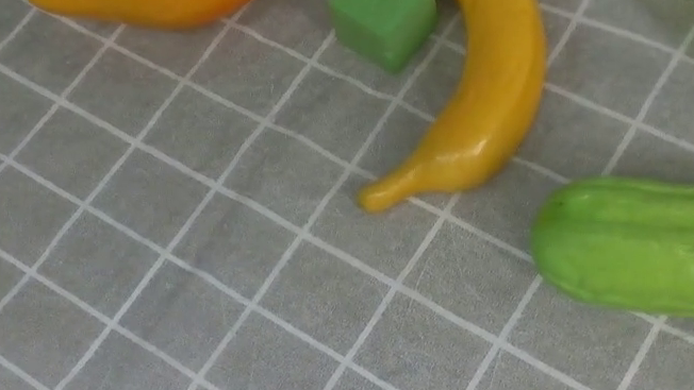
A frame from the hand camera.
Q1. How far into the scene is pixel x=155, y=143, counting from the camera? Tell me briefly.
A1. About 45.1 cm from the camera.

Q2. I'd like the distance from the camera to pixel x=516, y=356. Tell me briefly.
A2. Estimated at 39.0 cm.

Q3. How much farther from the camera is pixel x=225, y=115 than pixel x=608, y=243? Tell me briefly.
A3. 8.7 cm behind.

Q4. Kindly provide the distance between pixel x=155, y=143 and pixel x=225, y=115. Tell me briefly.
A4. Just about 3.5 cm.

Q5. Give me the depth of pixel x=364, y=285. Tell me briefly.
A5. Depth: 40.9 cm.

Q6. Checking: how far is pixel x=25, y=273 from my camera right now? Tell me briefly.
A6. About 42.3 cm.

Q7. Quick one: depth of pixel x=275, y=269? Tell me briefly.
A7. Looks like 41.5 cm.

